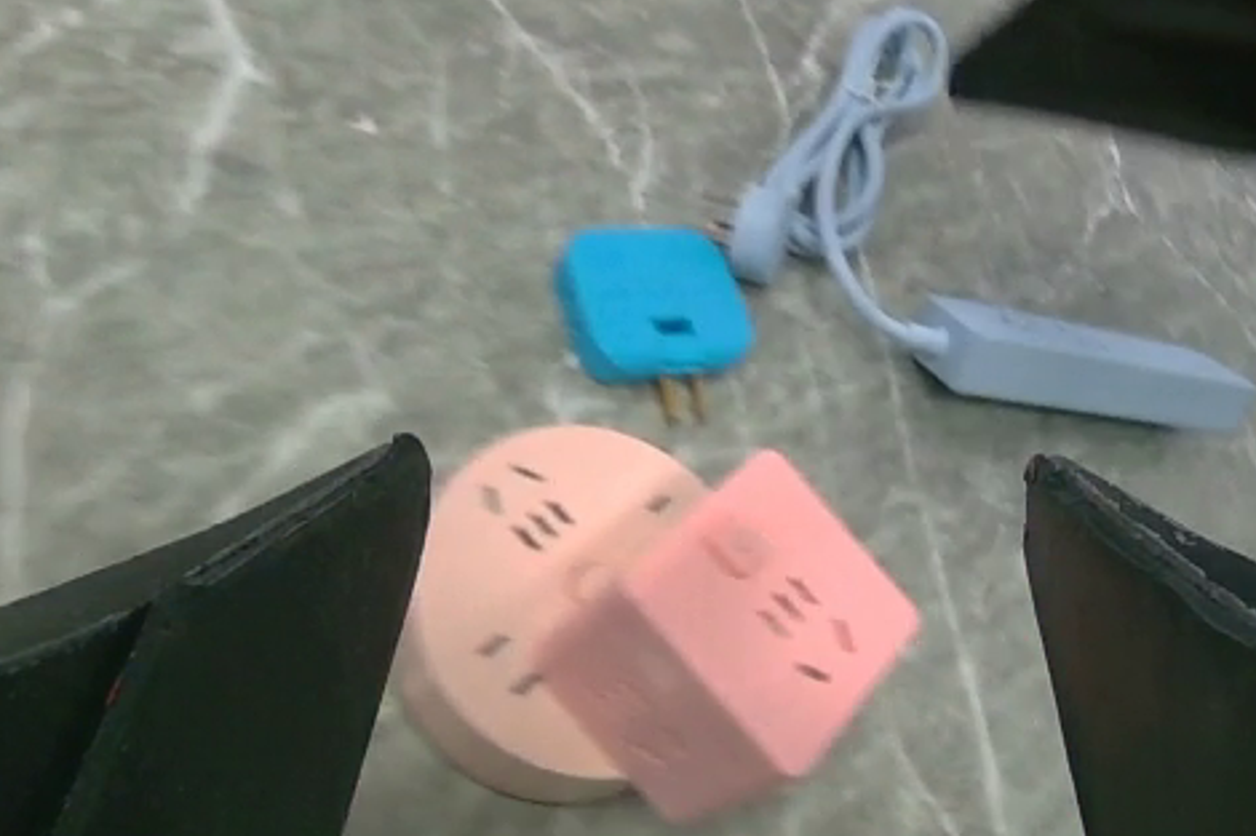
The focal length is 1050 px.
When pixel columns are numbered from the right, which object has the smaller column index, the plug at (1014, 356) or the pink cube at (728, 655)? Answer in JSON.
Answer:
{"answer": "the plug"}
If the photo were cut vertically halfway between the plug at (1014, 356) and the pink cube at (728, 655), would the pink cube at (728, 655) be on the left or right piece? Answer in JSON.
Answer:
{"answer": "left"}
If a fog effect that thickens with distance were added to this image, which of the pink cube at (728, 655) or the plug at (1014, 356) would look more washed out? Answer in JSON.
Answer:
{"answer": "the plug"}
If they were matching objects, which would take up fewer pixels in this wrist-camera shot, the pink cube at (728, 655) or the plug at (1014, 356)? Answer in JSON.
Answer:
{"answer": "the plug"}
